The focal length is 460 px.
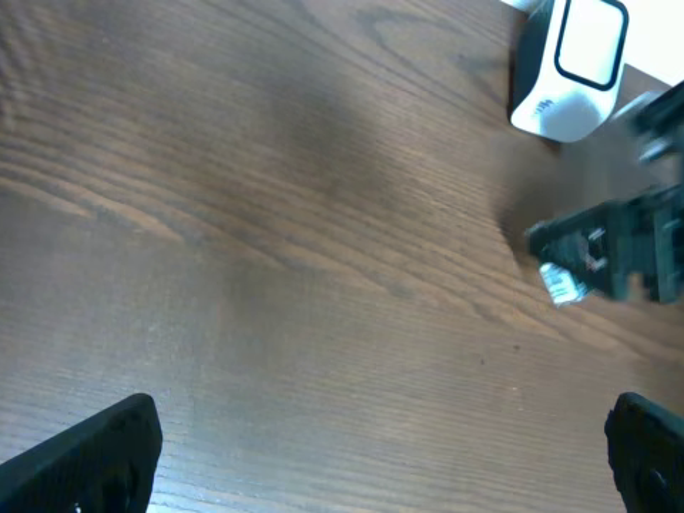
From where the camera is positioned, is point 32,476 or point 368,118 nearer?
point 32,476

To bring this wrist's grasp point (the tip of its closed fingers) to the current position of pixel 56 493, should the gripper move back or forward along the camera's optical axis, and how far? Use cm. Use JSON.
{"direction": "back", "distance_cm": 2.3}

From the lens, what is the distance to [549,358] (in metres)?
0.405

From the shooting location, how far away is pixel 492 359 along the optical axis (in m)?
0.389

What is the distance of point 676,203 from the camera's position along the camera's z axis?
0.274 metres

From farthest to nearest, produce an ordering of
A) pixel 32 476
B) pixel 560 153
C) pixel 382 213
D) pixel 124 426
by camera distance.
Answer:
pixel 560 153
pixel 382 213
pixel 124 426
pixel 32 476

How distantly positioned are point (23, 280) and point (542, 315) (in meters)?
0.403

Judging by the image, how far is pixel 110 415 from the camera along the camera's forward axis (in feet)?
0.280

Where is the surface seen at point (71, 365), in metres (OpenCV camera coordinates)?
(-0.172, 0.070, 0.309)

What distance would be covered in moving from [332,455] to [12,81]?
0.346 meters

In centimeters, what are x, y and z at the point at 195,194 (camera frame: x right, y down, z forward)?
(-10.8, -4.6, 35.5)

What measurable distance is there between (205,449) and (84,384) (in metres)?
0.088

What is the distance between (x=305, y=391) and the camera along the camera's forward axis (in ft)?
1.126

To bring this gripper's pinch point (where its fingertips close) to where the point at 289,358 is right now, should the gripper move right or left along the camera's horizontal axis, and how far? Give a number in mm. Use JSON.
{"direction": "left", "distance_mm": 45}

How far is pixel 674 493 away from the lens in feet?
0.235

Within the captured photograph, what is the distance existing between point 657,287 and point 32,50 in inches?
17.96

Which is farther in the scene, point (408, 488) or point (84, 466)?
point (408, 488)

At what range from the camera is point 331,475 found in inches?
13.15

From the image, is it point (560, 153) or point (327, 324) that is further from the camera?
point (560, 153)

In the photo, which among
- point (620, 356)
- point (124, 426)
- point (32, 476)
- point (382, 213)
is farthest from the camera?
point (620, 356)

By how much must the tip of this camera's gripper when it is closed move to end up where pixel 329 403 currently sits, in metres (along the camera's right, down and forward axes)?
(-0.015, 0.076, 0.251)

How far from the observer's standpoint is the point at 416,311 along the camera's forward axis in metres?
0.381

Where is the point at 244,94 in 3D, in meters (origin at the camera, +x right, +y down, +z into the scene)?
(-0.078, -0.132, 0.384)

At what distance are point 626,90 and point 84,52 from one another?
0.549 meters

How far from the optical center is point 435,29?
455 mm

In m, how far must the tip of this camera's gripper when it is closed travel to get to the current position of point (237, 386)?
0.256

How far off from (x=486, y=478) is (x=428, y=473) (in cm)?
5.3
